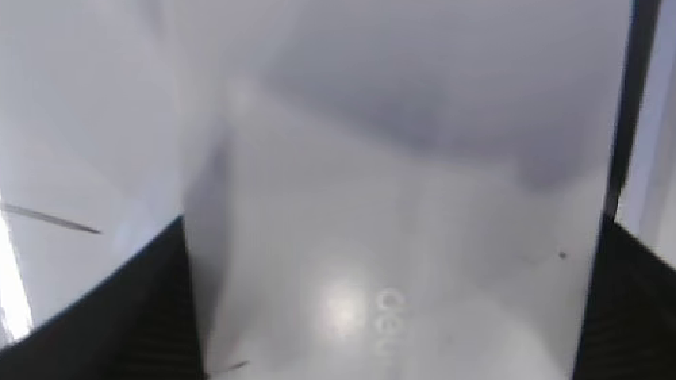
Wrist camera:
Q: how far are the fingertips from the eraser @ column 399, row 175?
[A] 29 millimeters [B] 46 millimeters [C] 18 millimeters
[A] 29 millimeters
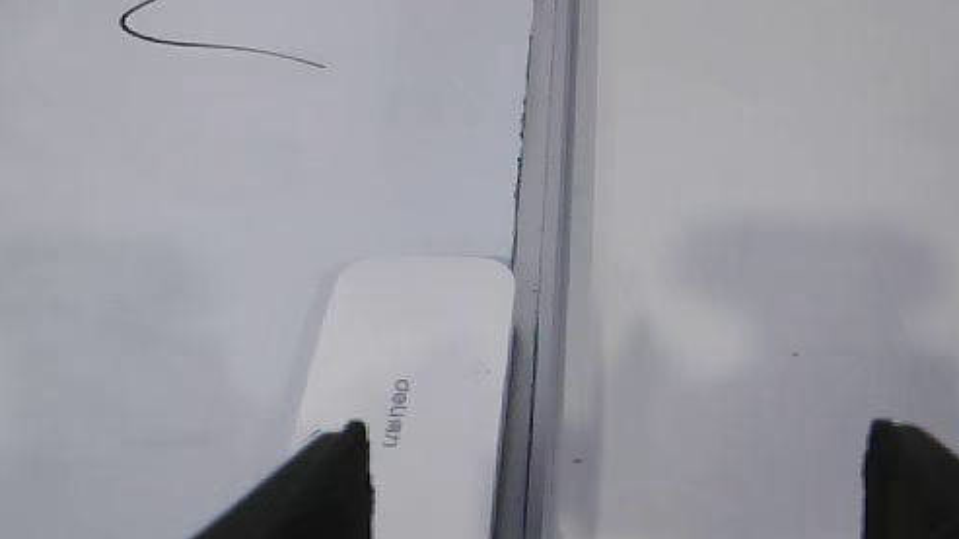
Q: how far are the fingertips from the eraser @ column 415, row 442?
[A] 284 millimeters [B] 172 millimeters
[B] 172 millimeters
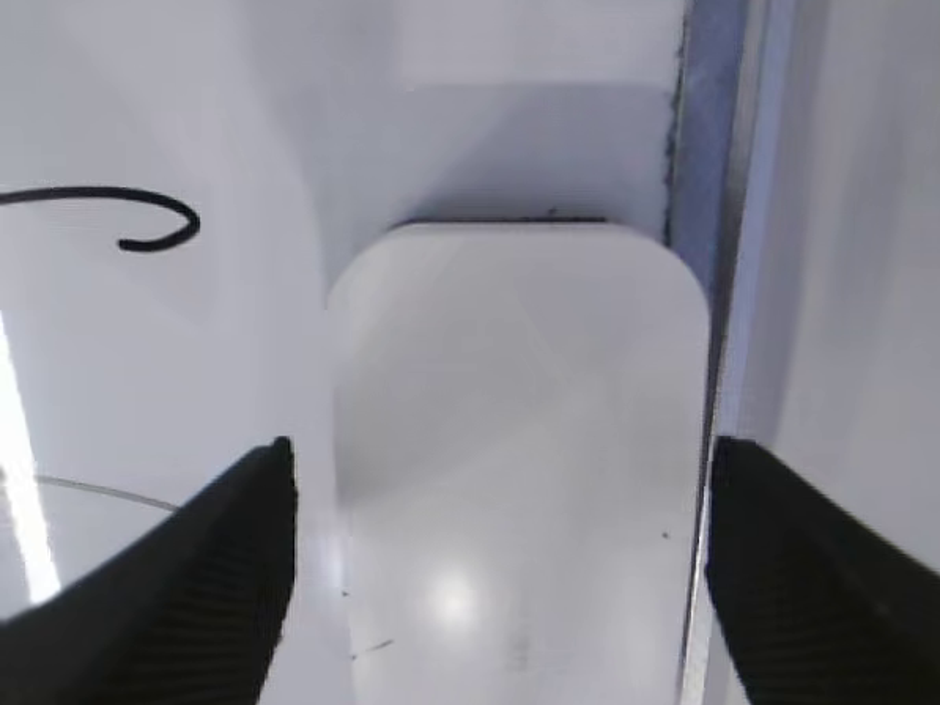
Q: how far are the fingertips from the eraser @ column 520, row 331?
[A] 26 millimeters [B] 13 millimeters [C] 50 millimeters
[A] 26 millimeters
